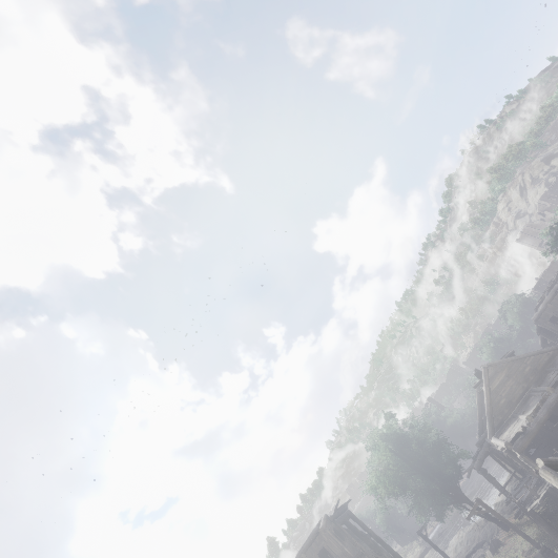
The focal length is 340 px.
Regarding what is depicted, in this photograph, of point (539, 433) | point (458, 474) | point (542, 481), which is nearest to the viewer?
point (542, 481)

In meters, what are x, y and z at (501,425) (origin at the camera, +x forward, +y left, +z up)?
(24.62, -15.89, -10.56)

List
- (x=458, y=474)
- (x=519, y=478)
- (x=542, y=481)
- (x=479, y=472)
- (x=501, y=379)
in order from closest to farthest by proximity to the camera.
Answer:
(x=542, y=481), (x=501, y=379), (x=479, y=472), (x=458, y=474), (x=519, y=478)

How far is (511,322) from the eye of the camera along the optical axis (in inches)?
2732

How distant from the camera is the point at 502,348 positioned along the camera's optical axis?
68.7 m

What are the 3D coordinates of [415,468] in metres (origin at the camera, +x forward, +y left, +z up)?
(33.41, -13.42, -18.83)

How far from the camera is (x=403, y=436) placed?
108 ft

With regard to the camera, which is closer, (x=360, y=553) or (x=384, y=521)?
(x=360, y=553)

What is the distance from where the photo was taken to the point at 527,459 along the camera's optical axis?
2128 centimetres

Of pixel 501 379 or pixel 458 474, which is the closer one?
pixel 501 379

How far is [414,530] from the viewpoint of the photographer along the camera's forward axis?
2823 inches

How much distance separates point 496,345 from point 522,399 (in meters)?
52.1

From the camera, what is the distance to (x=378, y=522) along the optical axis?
211 ft

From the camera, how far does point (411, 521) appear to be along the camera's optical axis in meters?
72.4

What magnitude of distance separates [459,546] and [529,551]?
17.8 metres

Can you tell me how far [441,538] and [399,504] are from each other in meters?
8.18

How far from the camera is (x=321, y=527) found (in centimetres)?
2347

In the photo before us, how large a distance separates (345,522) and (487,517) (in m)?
13.9

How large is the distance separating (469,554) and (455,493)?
319 inches

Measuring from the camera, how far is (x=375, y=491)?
102 feet

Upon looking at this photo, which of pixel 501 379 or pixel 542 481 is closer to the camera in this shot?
pixel 542 481

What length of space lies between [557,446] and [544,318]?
47.4ft

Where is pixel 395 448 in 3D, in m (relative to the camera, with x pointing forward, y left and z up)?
(34.35, -11.78, -17.35)
